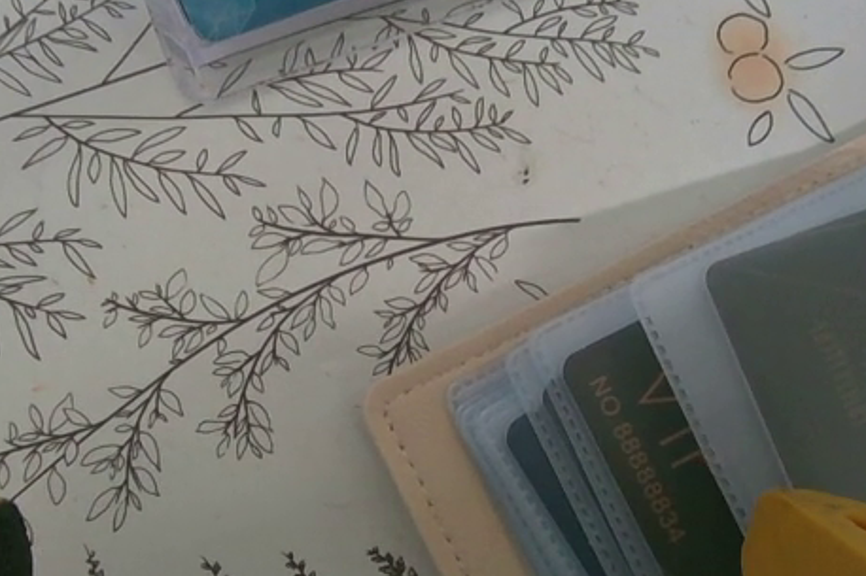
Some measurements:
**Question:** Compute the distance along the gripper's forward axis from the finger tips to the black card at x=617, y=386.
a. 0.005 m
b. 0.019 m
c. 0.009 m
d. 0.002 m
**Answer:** b. 0.019 m

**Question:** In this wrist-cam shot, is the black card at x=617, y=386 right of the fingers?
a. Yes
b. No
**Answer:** a. Yes

